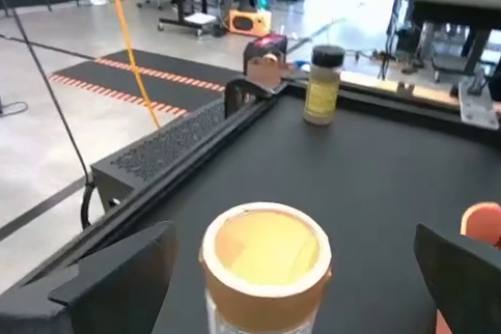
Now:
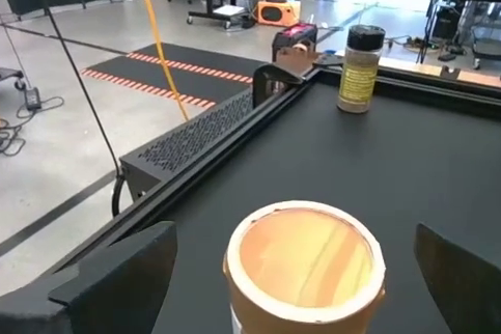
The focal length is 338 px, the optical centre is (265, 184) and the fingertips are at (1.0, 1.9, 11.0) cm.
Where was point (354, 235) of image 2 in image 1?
[306, 230]
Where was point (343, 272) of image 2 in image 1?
[297, 258]
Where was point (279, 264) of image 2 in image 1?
[247, 254]
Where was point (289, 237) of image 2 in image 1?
[256, 233]
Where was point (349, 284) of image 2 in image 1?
[301, 267]
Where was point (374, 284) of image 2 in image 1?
[320, 266]
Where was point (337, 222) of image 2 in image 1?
[294, 220]
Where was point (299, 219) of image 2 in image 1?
[263, 218]
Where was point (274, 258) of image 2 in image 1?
[243, 250]
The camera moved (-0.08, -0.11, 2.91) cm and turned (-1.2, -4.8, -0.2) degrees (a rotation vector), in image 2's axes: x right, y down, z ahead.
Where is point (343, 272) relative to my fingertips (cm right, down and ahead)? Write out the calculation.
Match in image 1: (297, 258)
Lens distortion: small
Without the rotation = (297, 258) rotated by (1.2, 4.8, 0.2) degrees = (325, 252)
Parallax in y = 252 - 272 = -20 px
Pixels from centre = 252 - 184 = 68 px
Depth = (focal length * move down - pixels from centre * move ahead) / parallax = (338 * (-0.11) - 68 * 2.91) / (-20) = (-37.18 - 197.88) / (-20) = -235.06 / (-20) = 11.8 cm
Right of the camera = (x - centre x) * depth / focal length = (343 - 265) * 11.8 / 338 = 2.7 cm
Down from the camera = (y - centre y) * depth / focal length = (272 - 184) * 11.8 / 338 = 3.1 cm
From the fingertips = (right, down, depth) - fingertips = (2.7, 3.1, 11.8) - (1.0, 1.9, 11.0) = (1.7, 1.2, 0.8) cm
Between the fingers? maybe
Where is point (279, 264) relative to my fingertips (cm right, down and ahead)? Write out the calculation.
Match in image 1: (247, 254)
Lens distortion: small
Without the rotation = (247, 254) rotated by (1.2, 4.8, 0.2) degrees = (275, 247)
Parallax in y = 247 - 264 = -17 px
Pixels from centre = 247 - 184 = 63 px
Depth = (focal length * move down - pixels from centre * move ahead) / parallax = (338 * (-0.11) - 63 * 2.91) / (-17) = (-37.18 - 183.33) / (-17) = -220.51 / (-17) = 13.0 cm
Right of the camera = (x - centre x) * depth / focal length = (279 - 265) * 13.0 / 338 = 0.5 cm
Down from the camera = (y - centre y) * depth / focal length = (264 - 184) * 13.0 / 338 = 3.1 cm
From the fingertips = (right, down, depth) - fingertips = (0.5, 3.1, 13.0) - (1.0, 1.9, 11.0) = (-0.5, 1.2, 2.0) cm
Between the fingers? maybe
